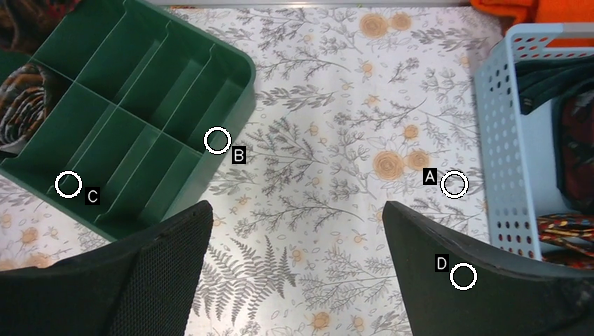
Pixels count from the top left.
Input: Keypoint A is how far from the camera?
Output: About 390mm.
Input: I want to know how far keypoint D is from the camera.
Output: About 78mm.
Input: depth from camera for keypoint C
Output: About 320mm.
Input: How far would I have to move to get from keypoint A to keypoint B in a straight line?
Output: About 300mm.
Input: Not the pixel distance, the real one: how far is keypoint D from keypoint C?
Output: About 378mm.
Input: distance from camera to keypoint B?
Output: About 318mm.
